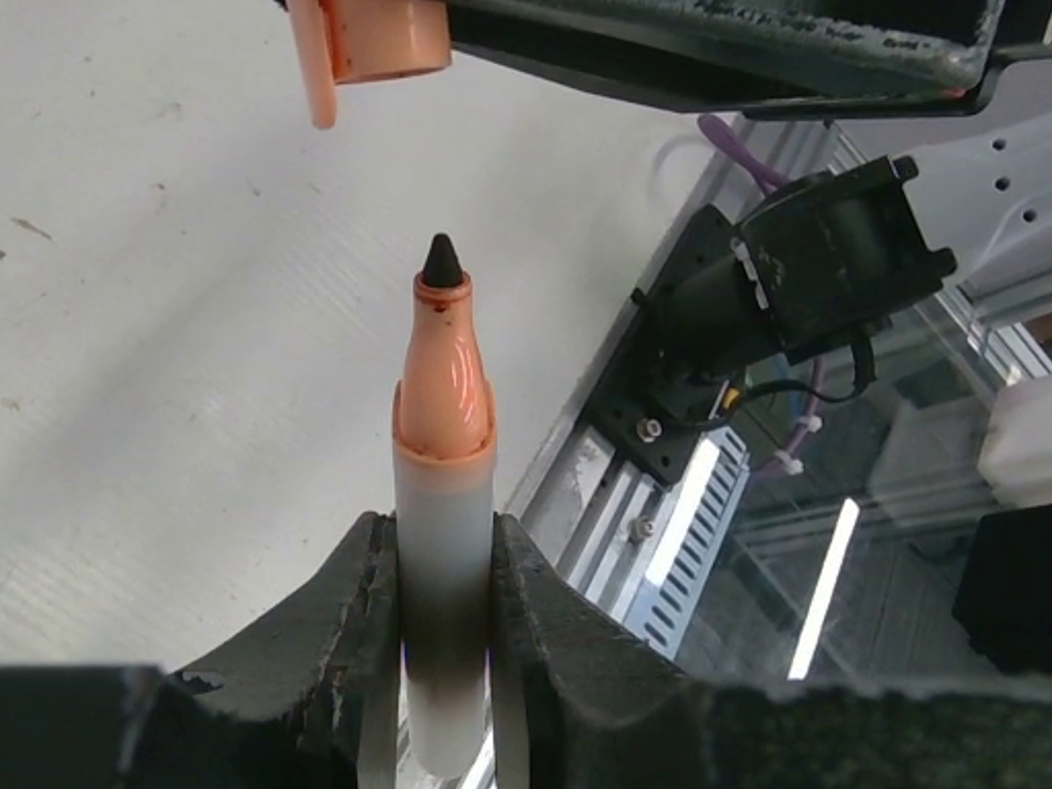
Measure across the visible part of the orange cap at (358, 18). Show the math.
Physical size ≈ 1.7 cm
Opposite edges: (295, 32), (433, 2)
Size in the image = √((433 − 295)² + (32 − 2)²) = 141 px
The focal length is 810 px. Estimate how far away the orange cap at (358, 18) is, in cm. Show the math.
Distance from the camera = focal length × physical size / size in the image = 810 × 1.7 / 141 = 9.8 cm
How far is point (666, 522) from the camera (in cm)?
44.7
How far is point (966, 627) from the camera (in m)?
0.562
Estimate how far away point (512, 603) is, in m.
0.101
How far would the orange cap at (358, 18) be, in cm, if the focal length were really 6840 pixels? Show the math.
Distance from the camera = focal length × physical size / size in the image = 6840 × 1.7 / 141 = 82.5 cm
